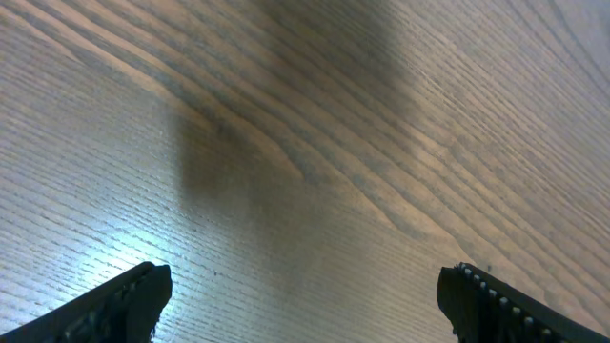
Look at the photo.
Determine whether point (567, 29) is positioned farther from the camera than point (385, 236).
yes
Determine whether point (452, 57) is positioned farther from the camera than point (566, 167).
no
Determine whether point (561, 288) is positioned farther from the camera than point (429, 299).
yes
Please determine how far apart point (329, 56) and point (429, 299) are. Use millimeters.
~189 mm
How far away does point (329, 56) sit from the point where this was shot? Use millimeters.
~199 mm
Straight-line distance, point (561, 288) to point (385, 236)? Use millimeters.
~188 mm
